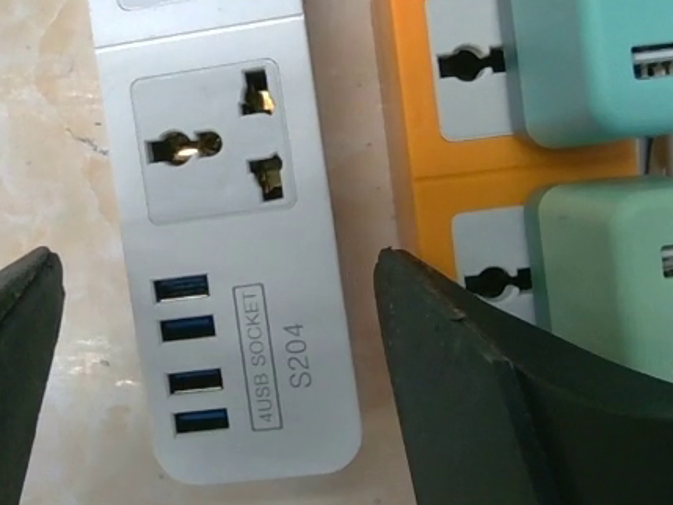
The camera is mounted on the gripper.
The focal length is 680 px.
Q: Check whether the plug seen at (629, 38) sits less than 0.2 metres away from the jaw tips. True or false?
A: true
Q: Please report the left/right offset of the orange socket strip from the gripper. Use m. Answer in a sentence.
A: The left-right offset of the orange socket strip with respect to the end effector is 0.051 metres right.
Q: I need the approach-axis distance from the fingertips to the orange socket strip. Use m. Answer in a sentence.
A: Along the gripper's pointing direction, the orange socket strip lies ahead of the fingertips by 0.014 metres.
